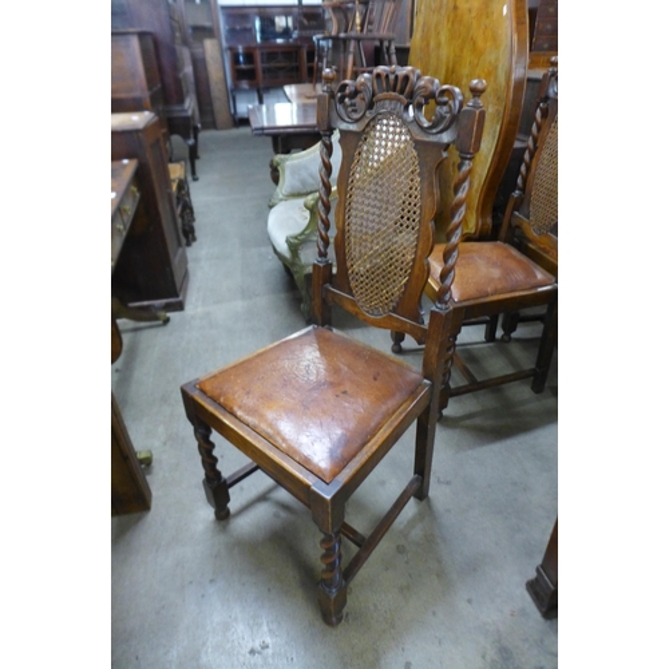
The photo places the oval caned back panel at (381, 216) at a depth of 116.2 cm.
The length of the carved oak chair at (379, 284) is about 113.1 cm.
